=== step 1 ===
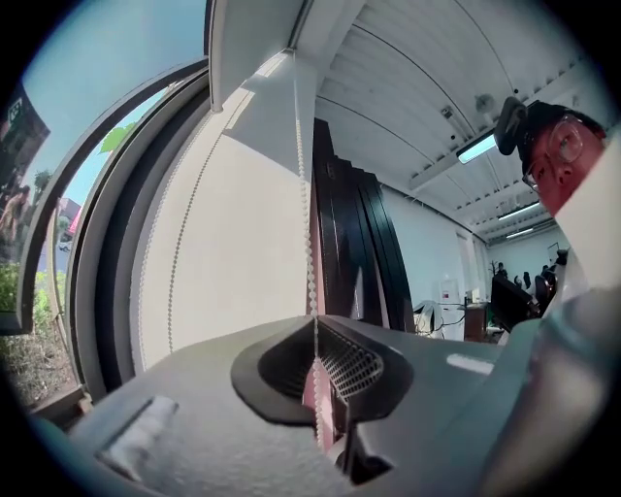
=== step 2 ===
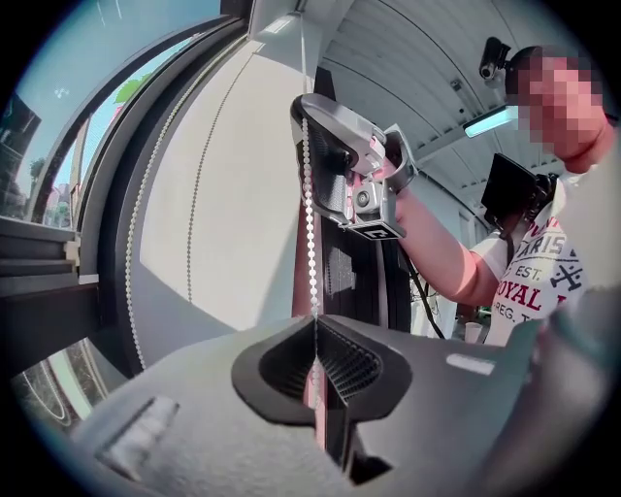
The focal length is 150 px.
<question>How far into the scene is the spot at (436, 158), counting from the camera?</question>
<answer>Approximately 1.839 m.</answer>
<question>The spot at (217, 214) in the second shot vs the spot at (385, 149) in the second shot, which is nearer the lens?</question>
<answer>That's the spot at (385, 149) in the second shot.</answer>
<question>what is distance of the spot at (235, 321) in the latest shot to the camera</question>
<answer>That's 0.178 m.</answer>
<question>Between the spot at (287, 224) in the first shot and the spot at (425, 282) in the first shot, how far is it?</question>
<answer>Somewhere around 2.512 m.</answer>
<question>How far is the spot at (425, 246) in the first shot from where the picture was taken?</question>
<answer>Somewhere near 2.076 m.</answer>
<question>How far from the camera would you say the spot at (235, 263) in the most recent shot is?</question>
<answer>About 0.189 m from the camera.</answer>
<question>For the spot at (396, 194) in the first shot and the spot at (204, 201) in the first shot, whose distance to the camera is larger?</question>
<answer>The spot at (396, 194) in the first shot is the farther one.</answer>
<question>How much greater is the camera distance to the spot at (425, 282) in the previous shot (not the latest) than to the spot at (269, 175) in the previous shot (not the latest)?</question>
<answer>The spot at (425, 282) in the previous shot (not the latest) is 1.639 m farther back.</answer>
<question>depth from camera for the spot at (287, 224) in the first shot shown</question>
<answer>Roughly 0.217 m from the viewpoint.</answer>
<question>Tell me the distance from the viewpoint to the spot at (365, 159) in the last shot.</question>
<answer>Looks like 0.146 m.</answer>
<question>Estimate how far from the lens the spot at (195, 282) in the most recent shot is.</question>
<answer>Its depth is about 0.170 m.</answer>
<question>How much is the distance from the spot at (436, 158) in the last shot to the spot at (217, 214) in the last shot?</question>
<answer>Approximately 3.198 m.</answer>
